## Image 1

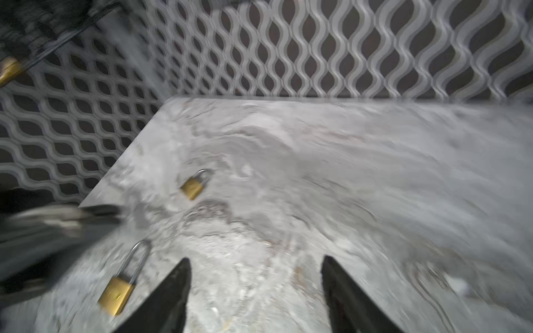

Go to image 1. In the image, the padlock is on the left.
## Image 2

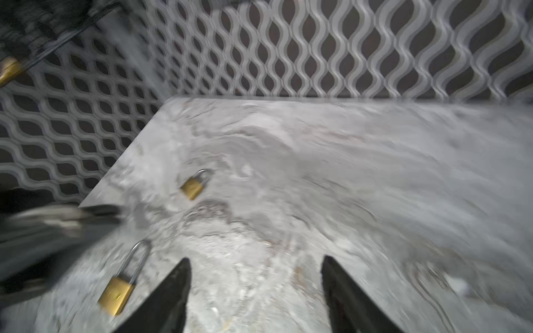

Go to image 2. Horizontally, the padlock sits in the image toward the left.
